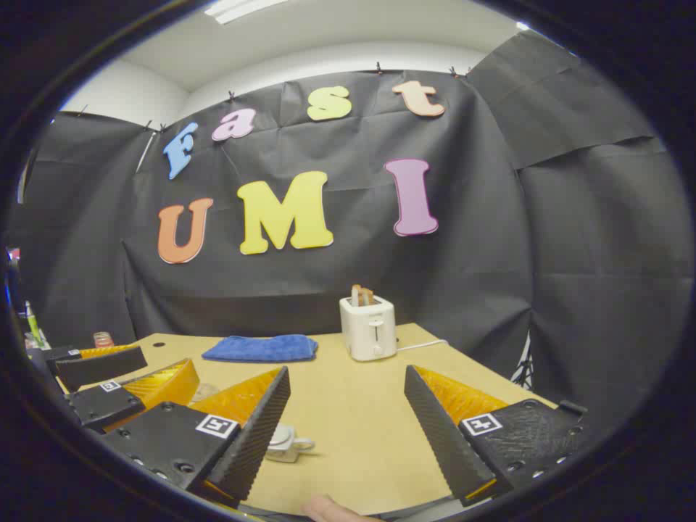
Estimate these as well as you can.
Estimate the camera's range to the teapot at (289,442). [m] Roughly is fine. That's 0.19 m.
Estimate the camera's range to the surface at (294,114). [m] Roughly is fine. That's 0.87 m.
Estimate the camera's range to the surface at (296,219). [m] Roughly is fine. That's 0.86 m.
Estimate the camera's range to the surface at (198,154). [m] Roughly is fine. That's 0.86 m.
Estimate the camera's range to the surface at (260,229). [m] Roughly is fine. That's 0.86 m.
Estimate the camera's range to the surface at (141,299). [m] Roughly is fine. That's 0.83 m.
